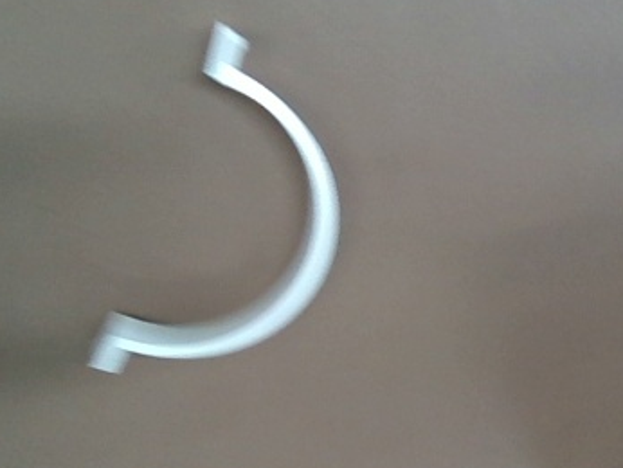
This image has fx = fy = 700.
the C-piece at (325, 222) depth estimate: 40.1 cm
the surface at (501, 378) range from camera: 46.2 cm
Euclidean the C-piece at (325, 222)–the surface at (362, 272): 4.5 cm
sensor-to-surface at (236, 207) distance: 40.4 cm
